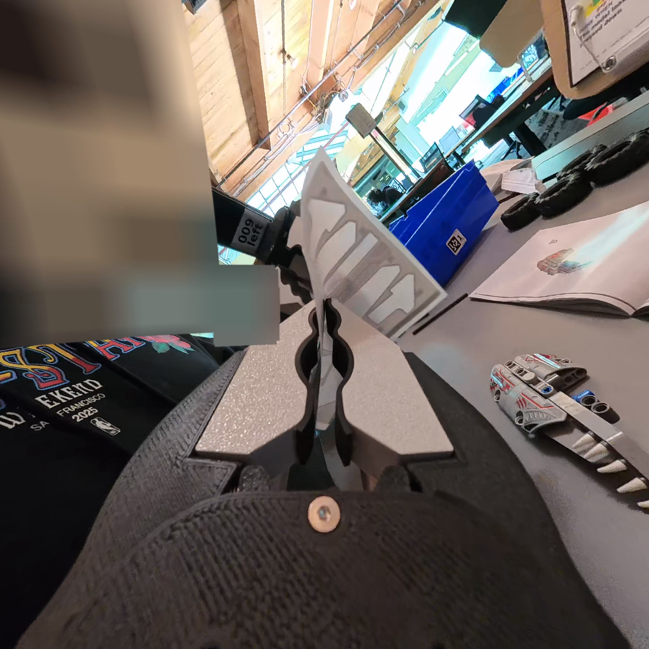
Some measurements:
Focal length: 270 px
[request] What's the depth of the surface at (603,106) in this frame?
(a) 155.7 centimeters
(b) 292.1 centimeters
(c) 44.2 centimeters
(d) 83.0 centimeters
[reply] a
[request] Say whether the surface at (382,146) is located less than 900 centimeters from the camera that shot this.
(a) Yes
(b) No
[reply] a
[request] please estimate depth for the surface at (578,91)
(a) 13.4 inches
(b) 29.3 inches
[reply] a
